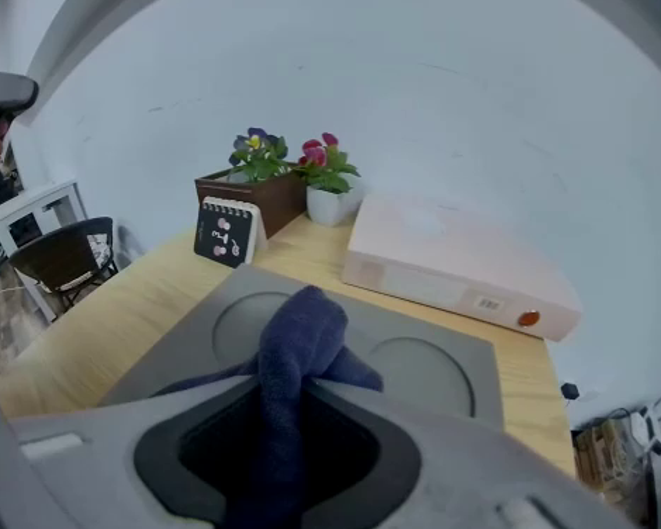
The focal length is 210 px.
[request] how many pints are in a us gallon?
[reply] 8 pints
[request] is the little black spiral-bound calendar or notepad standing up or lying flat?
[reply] it's standing up on the table.
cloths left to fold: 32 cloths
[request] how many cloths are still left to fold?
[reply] there are 32 cloths left to fold.
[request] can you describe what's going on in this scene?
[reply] a gripper is over a light wooden table, with a dark blue cloth bunched up on a grey board that has round recesses. behind it are some flowers in planters, a small black spiral-bound pad and a pale box-like file against a white wall. a dark chair is off to the left.
[request] is the surface at (334, 92) nearer to camera compared to the cloth at (298, 334)
[reply] no
[request] How much distance lies between the grey box at (436, 373) and the cloth at (298, 334), point to point, in inches? A rough figure will do. Just the number.
[reply] 4
[request] Are the camera and the surface at (356, 244) less than 19 in apart?
[reply] yes
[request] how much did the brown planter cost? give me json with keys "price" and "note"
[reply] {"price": null, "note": "can't tell the price from a photo"}
